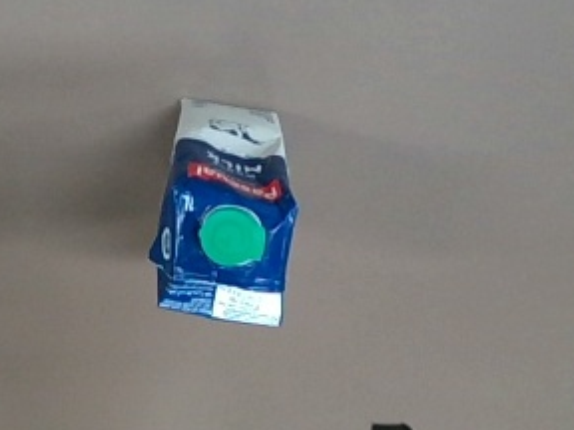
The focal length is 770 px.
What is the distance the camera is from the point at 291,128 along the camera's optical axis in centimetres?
59.9

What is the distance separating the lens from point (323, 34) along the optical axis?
577 millimetres

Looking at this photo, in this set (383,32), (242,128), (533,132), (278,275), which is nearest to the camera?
(278,275)

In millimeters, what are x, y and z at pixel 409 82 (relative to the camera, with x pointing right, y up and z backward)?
(92, 102, -598)

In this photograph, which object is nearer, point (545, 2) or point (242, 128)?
point (242, 128)

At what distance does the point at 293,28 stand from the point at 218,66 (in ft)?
0.207

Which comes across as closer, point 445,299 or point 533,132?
point 533,132

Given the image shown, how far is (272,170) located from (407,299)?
0.790 ft

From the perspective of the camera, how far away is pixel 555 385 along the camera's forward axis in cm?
70.5

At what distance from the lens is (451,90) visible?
60.4 cm

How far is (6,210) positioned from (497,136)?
390 millimetres

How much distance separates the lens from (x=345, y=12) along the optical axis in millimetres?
574

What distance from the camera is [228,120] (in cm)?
53.7

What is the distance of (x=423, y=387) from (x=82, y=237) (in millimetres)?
317

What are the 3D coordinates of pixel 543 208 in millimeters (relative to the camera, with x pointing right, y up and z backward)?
(203, 7, -647)

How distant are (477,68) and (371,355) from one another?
252 mm

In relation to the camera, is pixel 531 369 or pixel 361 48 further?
pixel 531 369

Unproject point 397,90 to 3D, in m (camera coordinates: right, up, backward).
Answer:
(0.083, 0.096, -0.599)

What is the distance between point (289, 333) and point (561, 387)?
0.242 metres

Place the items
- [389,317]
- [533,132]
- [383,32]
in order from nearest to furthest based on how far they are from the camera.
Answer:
[383,32]
[533,132]
[389,317]

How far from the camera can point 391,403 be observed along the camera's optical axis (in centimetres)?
69.2

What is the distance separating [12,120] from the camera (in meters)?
0.568

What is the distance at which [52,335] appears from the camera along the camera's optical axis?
2.076 feet
